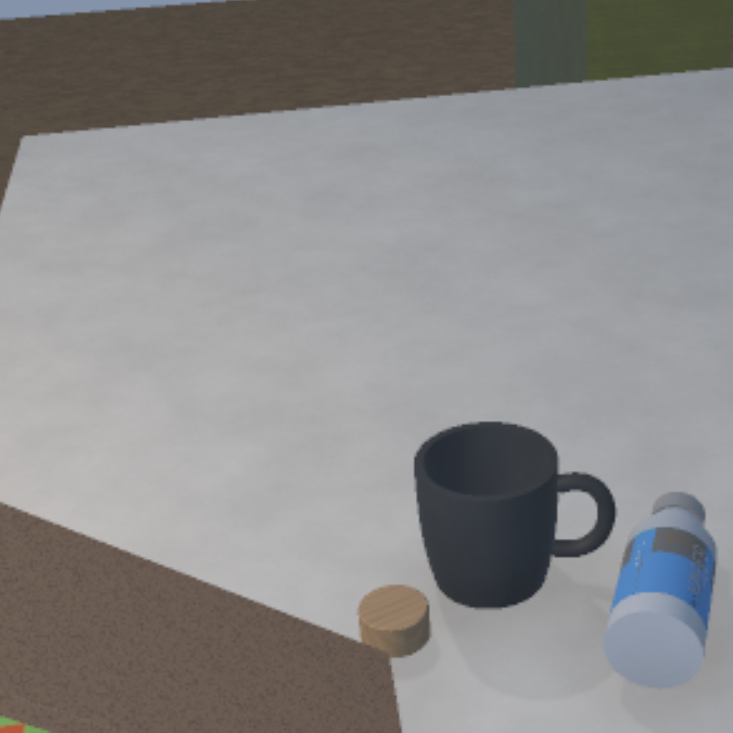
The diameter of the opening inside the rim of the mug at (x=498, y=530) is 7 centimeters.
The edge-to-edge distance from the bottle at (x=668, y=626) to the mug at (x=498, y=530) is 1 centimeter.
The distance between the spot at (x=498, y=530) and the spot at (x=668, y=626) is 10 centimeters.
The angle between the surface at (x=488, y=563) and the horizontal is 85°.
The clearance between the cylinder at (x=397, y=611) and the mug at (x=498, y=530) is 2 centimeters.
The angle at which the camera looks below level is 29°.
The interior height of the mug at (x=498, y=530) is 7 centimeters.
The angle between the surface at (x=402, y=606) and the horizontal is 0°.
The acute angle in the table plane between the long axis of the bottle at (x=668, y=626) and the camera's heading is 20°.
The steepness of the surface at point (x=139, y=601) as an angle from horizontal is 36°.
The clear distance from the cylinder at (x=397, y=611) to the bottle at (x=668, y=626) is 10 centimeters.
